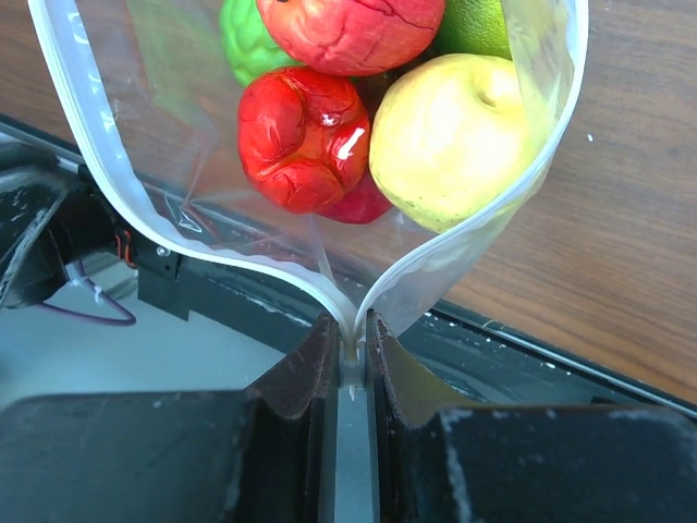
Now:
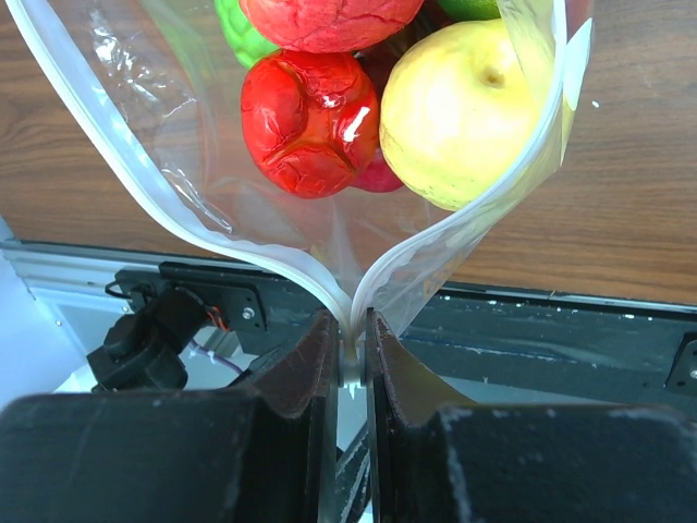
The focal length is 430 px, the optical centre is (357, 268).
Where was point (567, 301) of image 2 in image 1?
[497, 335]
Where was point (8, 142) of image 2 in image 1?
out of view
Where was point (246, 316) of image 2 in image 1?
[160, 252]
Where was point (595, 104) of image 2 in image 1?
[589, 137]
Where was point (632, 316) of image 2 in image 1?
[553, 366]
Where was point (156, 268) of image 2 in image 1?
[74, 168]
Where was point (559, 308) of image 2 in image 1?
[488, 339]
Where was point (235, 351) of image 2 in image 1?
[131, 295]
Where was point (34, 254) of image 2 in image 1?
out of view
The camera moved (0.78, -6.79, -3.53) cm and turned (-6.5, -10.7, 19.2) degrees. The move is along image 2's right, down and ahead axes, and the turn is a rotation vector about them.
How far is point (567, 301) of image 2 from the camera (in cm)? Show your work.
Same point in image 1: (497, 335)
Lens distortion: small
With the camera's turn undone = (497, 335) rotated by (6.5, 10.7, -19.2) degrees = (598, 222)
Disparity in y = 222 - 301 = -79 px
Pixels from centre = 222 - 268 = -46 px
Depth = (focal length * move down - pixels from centre * move ahead) / disparity = (430 * (-6.79) - (-46) * (-3.53)) / (-79) = (-2919.7 - 162.38) / (-79) = -3082.08 / (-79) = 39.0 cm
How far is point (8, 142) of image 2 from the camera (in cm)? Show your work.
Same point in image 1: out of view, so can't triangulate
Estimated depth: about 46.3 cm
